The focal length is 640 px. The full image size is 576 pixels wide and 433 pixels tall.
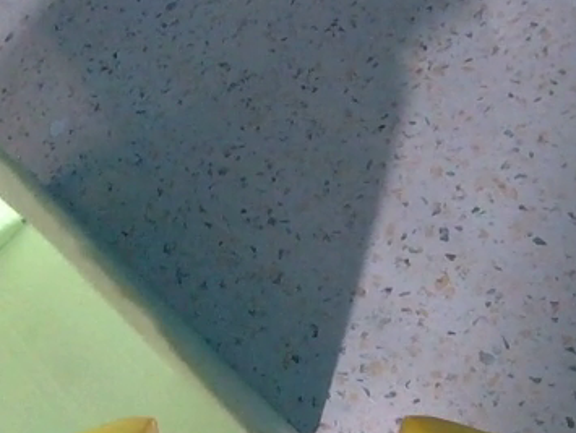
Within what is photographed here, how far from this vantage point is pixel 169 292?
0.23 metres

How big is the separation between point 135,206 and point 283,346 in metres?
0.08

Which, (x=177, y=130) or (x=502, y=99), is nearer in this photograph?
(x=502, y=99)

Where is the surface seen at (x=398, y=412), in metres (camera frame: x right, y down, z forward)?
(0.033, 0.059, 0.191)

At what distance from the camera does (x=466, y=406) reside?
18.6 cm

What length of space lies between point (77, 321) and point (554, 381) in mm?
162

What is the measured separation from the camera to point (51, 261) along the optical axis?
0.805ft

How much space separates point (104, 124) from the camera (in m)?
0.26

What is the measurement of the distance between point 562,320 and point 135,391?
13.9 cm

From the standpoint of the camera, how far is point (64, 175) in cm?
25.8

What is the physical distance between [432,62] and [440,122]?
0.079 feet

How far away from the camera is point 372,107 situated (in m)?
0.23

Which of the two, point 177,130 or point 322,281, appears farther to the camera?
point 177,130

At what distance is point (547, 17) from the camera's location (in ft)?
0.72

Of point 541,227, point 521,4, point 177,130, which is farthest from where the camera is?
point 177,130

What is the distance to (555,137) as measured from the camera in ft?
0.67

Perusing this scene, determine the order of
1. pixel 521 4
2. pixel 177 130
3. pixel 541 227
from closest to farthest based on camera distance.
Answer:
pixel 541 227
pixel 521 4
pixel 177 130

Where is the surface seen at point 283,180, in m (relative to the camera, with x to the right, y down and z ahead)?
(-0.002, -0.013, 0.228)

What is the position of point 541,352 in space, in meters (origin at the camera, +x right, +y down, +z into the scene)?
(0.073, 0.039, 0.185)

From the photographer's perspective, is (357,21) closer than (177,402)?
No

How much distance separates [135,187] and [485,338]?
139 millimetres

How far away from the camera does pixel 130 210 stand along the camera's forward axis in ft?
0.80

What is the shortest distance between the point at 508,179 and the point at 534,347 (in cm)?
5.3
